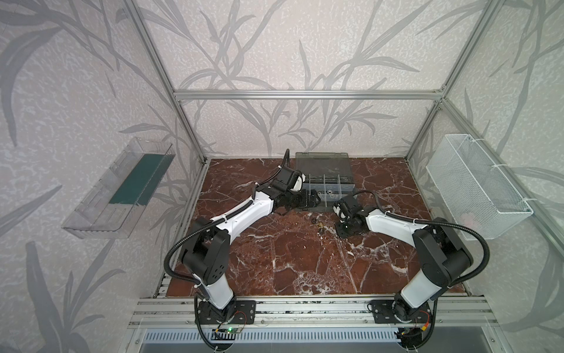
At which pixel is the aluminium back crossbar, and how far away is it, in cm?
(315, 95), 99.0 cm
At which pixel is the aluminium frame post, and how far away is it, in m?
(422, 131), 1.114 m
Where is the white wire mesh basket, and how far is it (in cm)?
(490, 210), 61.4 cm
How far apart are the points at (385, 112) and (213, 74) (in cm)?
81.6
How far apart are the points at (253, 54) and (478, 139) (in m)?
0.91
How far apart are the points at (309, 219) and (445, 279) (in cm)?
59.5
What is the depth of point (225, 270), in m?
0.51
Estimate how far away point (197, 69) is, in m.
0.90
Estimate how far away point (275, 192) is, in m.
0.64
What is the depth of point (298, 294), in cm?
79.9
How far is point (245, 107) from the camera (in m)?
1.04
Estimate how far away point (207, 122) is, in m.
1.10
